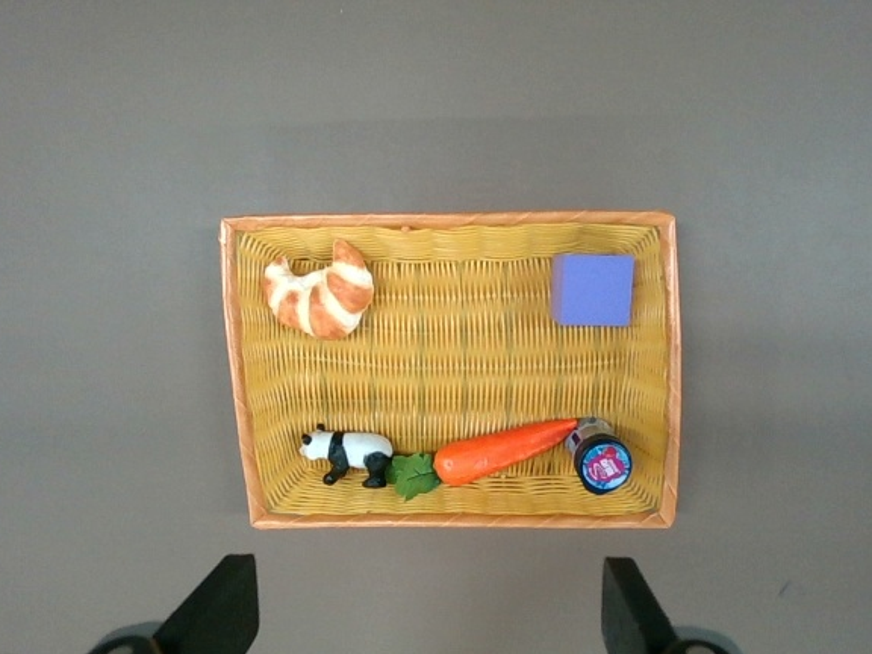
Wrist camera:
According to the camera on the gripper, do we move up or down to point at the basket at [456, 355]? Up.
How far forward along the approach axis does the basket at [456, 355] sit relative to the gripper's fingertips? About 41.8 cm.
